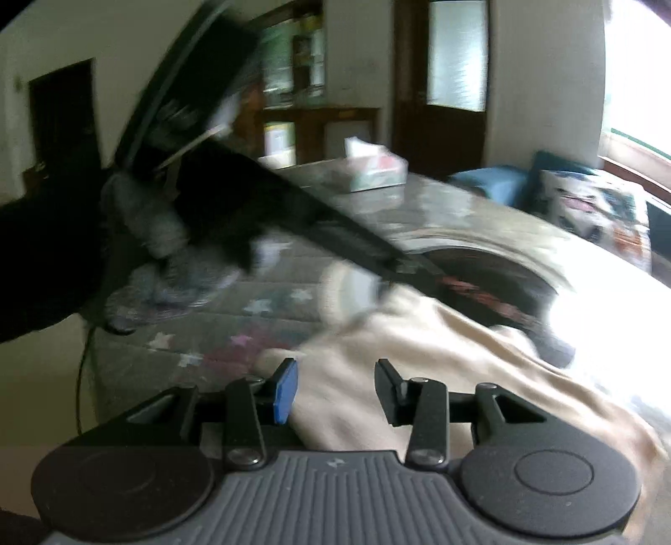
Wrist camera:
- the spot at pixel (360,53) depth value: 212 cm
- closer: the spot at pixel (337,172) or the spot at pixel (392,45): the spot at pixel (337,172)
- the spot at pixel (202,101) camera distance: 10 cm
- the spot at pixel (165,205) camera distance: 12 cm
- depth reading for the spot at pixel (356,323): 25 cm
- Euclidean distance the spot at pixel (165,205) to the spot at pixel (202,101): 5 cm
